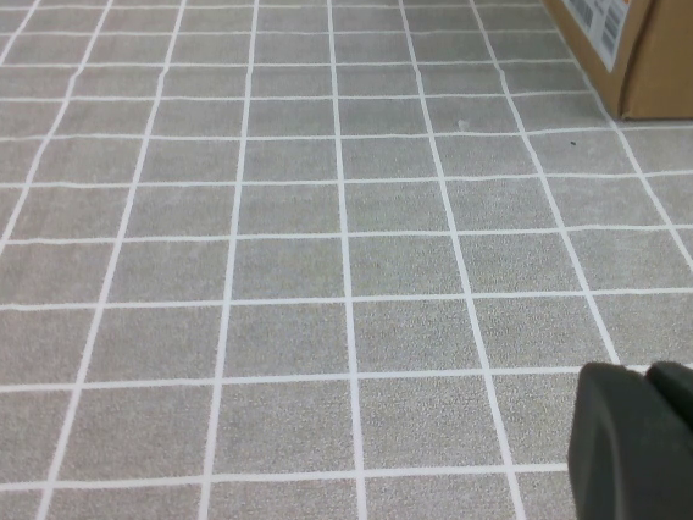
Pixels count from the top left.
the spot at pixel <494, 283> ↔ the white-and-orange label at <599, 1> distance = 0.20 meters.
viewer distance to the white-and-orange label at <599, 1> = 0.42 meters.
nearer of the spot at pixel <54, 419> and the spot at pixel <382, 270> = The spot at pixel <54, 419>.
